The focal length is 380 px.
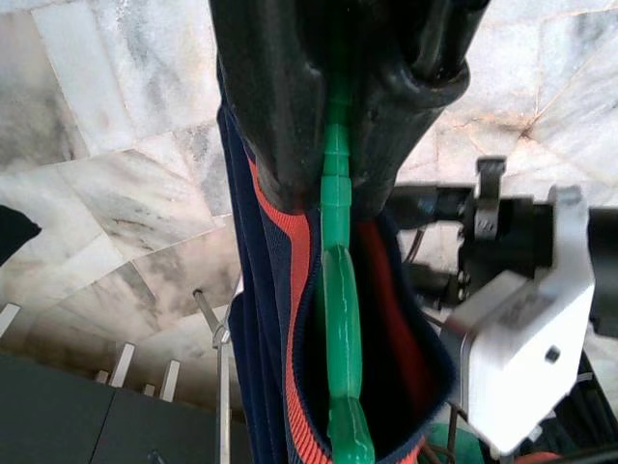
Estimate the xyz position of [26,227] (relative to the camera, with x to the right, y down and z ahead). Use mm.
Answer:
(-650, -24, 871)

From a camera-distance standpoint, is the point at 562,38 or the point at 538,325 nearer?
the point at 538,325

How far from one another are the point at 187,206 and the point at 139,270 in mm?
307

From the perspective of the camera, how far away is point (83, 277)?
117.9cm

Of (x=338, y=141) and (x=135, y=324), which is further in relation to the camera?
(x=135, y=324)

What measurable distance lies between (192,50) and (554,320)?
0.83 metres

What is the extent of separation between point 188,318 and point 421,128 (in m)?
1.39

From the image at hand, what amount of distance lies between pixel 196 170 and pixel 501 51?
2.439 ft

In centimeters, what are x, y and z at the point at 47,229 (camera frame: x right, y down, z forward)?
(-72.1, -2.3, 104.6)

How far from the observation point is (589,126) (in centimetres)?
95.2

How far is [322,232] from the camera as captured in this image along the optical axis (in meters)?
0.07

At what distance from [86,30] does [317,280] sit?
2.939 feet

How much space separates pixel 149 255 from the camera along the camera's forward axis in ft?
3.72

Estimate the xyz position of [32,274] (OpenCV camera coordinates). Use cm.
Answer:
(-84.4, 11.0, 115.5)

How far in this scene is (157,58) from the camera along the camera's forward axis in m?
0.78

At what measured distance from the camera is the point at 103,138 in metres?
0.88

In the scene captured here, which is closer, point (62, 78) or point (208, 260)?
point (62, 78)

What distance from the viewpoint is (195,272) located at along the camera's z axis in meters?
1.20

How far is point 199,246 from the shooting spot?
112.4 cm

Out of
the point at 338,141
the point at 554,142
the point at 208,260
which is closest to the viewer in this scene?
the point at 338,141

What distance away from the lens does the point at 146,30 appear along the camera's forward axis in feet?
2.45

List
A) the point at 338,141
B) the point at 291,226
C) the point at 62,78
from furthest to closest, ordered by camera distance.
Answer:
1. the point at 62,78
2. the point at 291,226
3. the point at 338,141

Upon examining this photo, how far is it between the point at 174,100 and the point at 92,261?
594 millimetres
